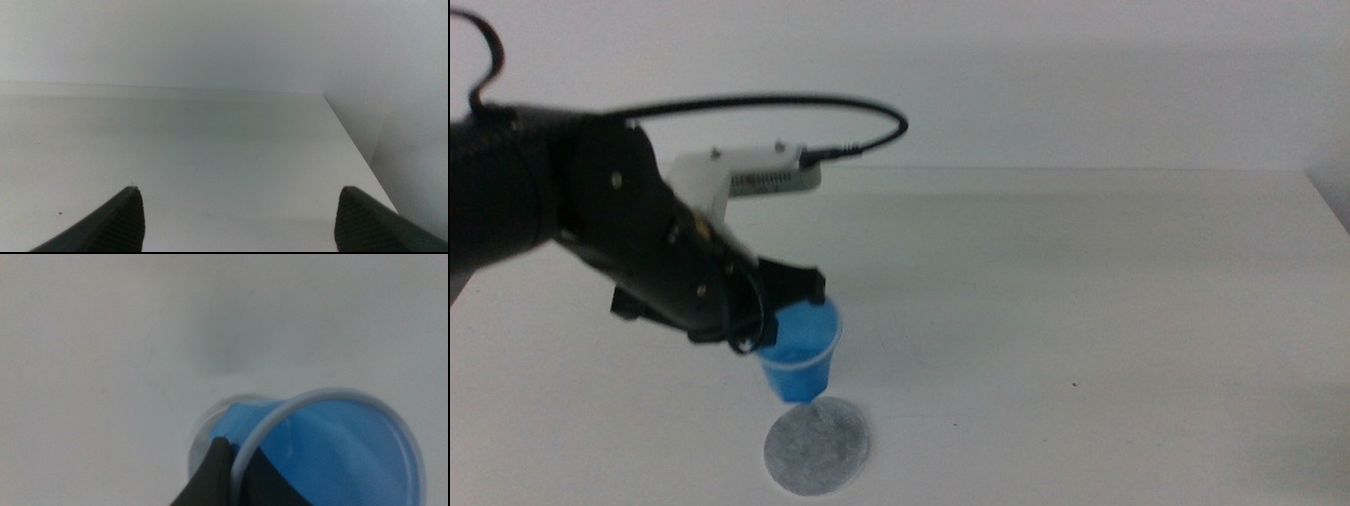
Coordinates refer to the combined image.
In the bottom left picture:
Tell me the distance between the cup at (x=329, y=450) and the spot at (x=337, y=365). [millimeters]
About 84 millimetres.
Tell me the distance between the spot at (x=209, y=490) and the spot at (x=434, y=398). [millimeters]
About 233 millimetres.
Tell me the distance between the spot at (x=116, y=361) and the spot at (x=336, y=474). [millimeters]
About 154 millimetres.
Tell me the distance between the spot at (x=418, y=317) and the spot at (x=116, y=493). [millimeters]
About 255 millimetres.
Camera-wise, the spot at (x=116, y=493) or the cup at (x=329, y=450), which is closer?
the cup at (x=329, y=450)
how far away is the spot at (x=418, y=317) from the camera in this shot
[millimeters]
It's about 245 millimetres away.
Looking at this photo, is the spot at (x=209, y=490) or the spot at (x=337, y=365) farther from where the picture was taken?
That would be the spot at (x=337, y=365).
